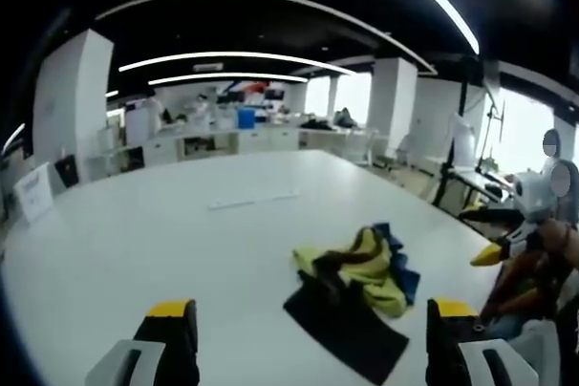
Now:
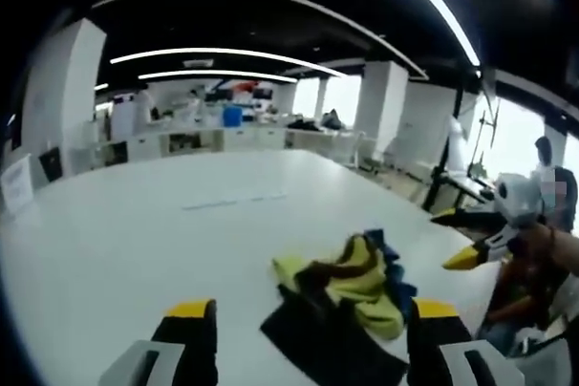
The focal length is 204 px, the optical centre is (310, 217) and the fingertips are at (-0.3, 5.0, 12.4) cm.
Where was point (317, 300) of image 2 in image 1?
[332, 282]
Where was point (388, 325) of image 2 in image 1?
[391, 304]
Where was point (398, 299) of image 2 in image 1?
[402, 282]
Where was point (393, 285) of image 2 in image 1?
[397, 270]
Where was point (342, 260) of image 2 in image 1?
[353, 249]
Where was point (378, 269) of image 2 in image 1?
[383, 256]
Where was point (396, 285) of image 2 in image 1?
[399, 270]
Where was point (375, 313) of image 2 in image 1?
[380, 293]
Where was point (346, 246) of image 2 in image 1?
[356, 237]
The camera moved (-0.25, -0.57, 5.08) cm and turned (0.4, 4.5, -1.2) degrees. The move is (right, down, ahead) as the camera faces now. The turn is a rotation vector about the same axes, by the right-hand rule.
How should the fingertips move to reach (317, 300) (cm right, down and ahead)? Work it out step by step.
Match in image 1: (332, 282)
Lens distortion: too large to triangulate
Depth by eye ≈ 23.6 cm
Right of the camera ≈ 0.9 cm
Down from the camera ≈ 10.2 cm
Offset = (right, down, depth) - fingertips = (0.9, 10.2, 23.6) - (-0.3, 5.0, 12.4) = (1.2, 5.2, 11.2) cm
Between the fingers? no
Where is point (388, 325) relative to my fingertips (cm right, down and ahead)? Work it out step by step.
Match in image 1: (391, 304)
Lens distortion: too large to triangulate
Depth by eye ≈ 22.6 cm
Right of the camera ≈ 10.2 cm
Down from the camera ≈ 14.1 cm
Offset = (right, down, depth) - fingertips = (10.2, 14.1, 22.6) - (-0.3, 5.0, 12.4) = (10.5, 9.1, 10.2) cm
Between the fingers? no
